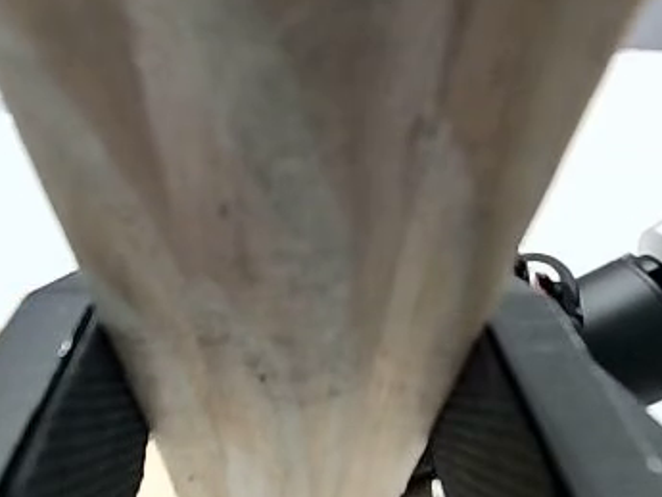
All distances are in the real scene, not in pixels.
d(point (599,288), point (350,378)): 7.1 inches
depth of point (599,288): 8.6 inches
point (624,263) distance from lens: 8.7 inches
